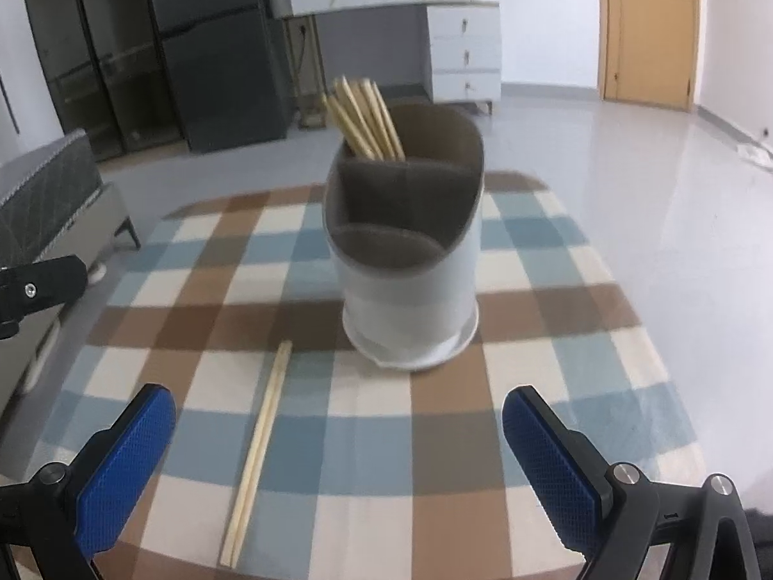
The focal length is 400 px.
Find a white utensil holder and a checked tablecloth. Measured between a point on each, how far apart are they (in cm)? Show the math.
White utensil holder: pixel (410, 302), depth ≈ 25.5 cm
Checked tablecloth: pixel (542, 277), depth ≈ 36.5 cm
Gap across the image ≈ 15.9 cm
Depth gap = 36.5 − 25.5 = 11.0 cm
Straight-line distance = √(gap across the image² + depth gap²) = √(15.9² + 11.0²) = 19.3 cm
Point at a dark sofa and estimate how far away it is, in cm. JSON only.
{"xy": [29, 207], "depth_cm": 73.0}
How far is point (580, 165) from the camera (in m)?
1.27
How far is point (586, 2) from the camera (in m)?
1.57
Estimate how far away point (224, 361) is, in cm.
34.1
